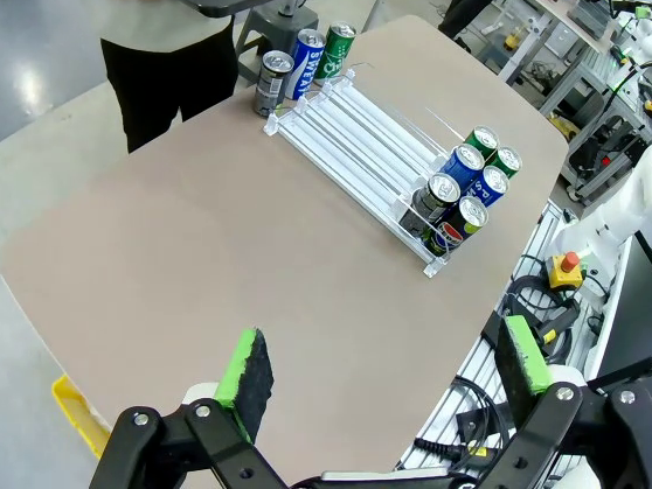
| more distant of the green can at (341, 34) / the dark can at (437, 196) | The green can |
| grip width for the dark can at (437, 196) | 2.1 inches |
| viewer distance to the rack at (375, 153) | 30.2 inches |
